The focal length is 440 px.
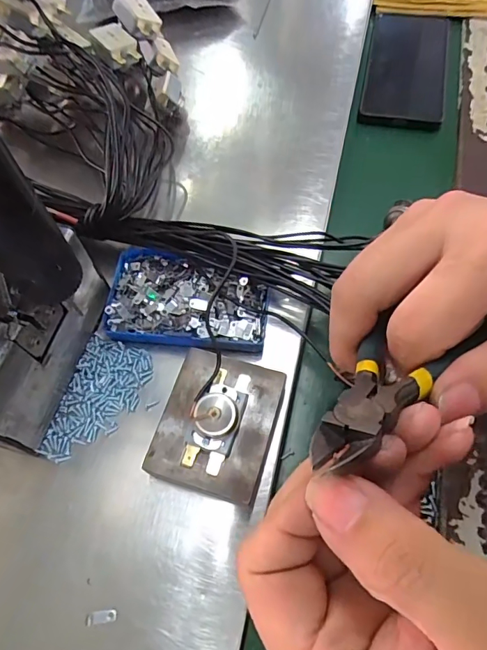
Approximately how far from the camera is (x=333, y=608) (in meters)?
0.122

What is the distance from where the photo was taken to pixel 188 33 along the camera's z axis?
49.6 cm

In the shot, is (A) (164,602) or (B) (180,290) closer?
(A) (164,602)

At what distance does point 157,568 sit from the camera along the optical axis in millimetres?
249

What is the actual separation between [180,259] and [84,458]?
0.485ft

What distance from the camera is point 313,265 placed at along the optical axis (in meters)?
0.299

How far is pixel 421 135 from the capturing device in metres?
0.426

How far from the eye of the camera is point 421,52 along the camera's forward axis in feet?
1.577

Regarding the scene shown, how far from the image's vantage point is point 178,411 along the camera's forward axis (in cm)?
26.3

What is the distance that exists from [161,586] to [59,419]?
4.72 inches

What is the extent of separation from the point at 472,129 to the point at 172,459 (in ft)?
1.329

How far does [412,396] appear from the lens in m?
0.144

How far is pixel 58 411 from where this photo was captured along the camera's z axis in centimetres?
29.1

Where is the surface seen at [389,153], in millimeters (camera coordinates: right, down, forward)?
(146, -171, 441)

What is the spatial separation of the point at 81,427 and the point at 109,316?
0.252 feet

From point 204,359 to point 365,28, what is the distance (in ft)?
1.362

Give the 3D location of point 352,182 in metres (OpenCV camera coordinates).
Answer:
(0.117, -0.153, 0.475)

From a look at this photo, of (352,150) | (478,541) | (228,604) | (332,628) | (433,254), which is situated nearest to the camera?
(332,628)

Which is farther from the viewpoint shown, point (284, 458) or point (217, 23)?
point (217, 23)

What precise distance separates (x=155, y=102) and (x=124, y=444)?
29.1 centimetres

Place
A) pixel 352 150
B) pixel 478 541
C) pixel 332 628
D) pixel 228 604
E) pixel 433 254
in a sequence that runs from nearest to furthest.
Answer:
1. pixel 332 628
2. pixel 433 254
3. pixel 228 604
4. pixel 478 541
5. pixel 352 150

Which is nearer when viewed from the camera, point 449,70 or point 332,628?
point 332,628

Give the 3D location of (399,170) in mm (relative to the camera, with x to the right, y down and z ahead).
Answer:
(161, -159, 456)
